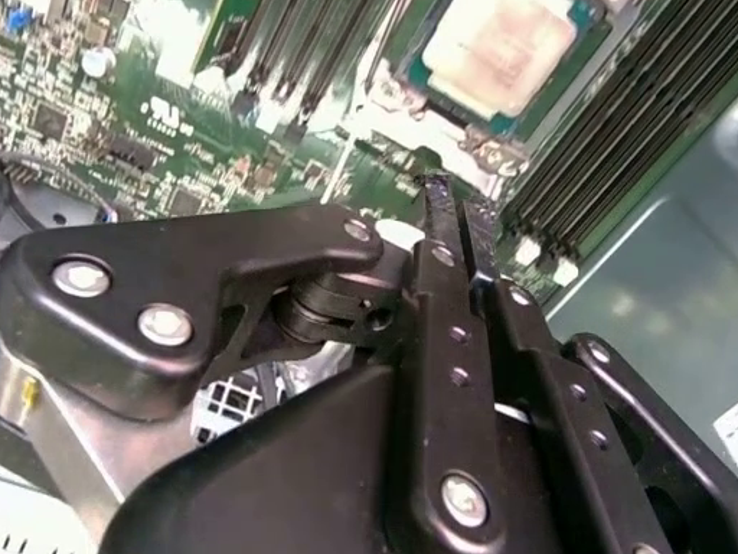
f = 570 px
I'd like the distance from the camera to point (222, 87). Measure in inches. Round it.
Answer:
Around 8 inches.
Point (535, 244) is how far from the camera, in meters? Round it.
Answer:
Roughly 0.23 meters from the viewpoint.
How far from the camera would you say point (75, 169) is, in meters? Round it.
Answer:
Close to 0.24 meters.
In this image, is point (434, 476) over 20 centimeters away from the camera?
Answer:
No
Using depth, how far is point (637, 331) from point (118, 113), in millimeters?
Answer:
Straight line: 213 millimeters.
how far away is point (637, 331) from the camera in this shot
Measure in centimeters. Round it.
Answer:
21 centimeters or so.
